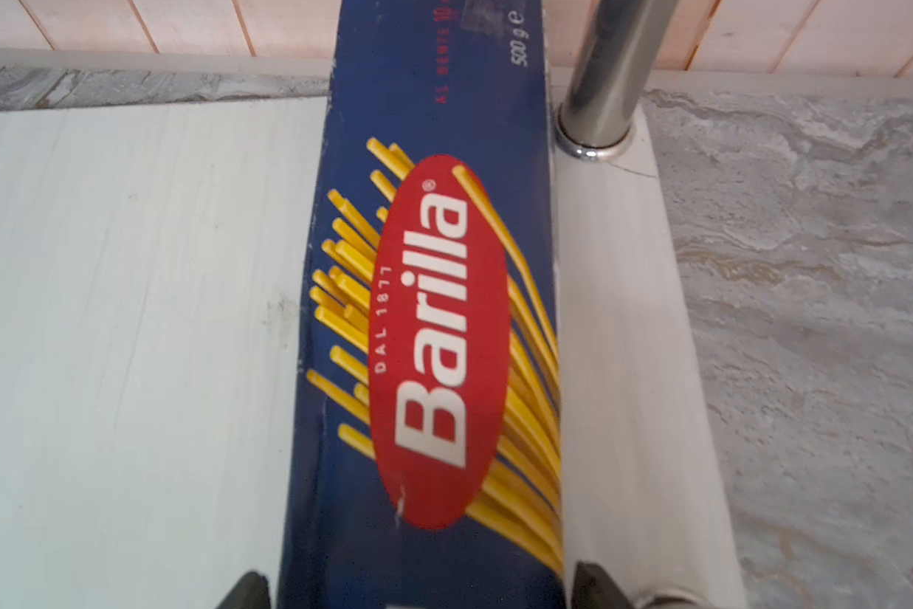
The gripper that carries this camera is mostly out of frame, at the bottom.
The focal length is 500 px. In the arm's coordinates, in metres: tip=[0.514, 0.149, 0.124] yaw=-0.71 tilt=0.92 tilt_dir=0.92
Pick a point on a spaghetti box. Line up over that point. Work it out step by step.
Spaghetti box: pixel (431, 339)
Going straight down, the gripper lands at: (408, 596)
Gap right in the picture ≈ 0.005 m
Gap up in the picture ≈ 0.048 m
Picture right, in the arm's axes = (cos(yaw), sin(yaw)) = (cos(-0.71), sin(-0.71)) = (0.758, -0.652)
Picture up, in the arm's axes = (-sin(yaw), cos(yaw)) = (0.652, 0.758)
Move = gap right × picture right + gap up × picture up = 0.005 × (0.758, -0.652) + 0.048 × (0.652, 0.758) = (0.035, 0.033) m
Goal = tip + move = (0.514, 0.149) + (0.035, 0.033) = (0.549, 0.182) m
Distance to move = √(0.035² + 0.033²) = 0.048 m
Lined up before the move (within 0.02 m)? 0.048 ≥ 0.02, so no
